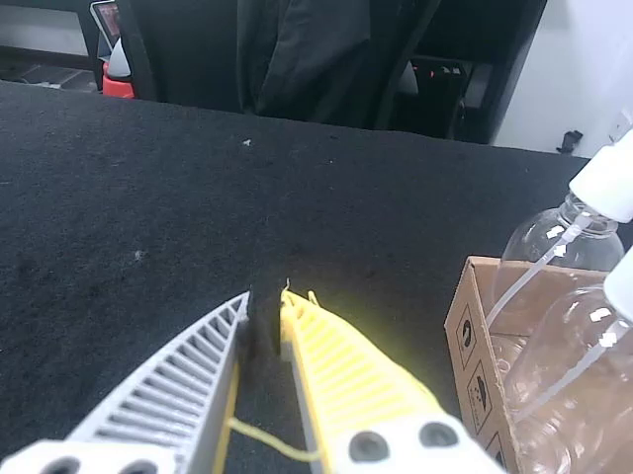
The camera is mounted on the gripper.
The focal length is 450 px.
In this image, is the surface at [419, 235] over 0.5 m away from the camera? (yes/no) No.
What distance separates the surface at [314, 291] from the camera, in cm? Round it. 26 cm.
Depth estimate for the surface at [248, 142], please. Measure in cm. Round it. 40 cm.
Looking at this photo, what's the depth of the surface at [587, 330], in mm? 148 mm.
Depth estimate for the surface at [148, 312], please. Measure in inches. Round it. 10 in.
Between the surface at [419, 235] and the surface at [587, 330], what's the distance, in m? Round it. 0.16 m.
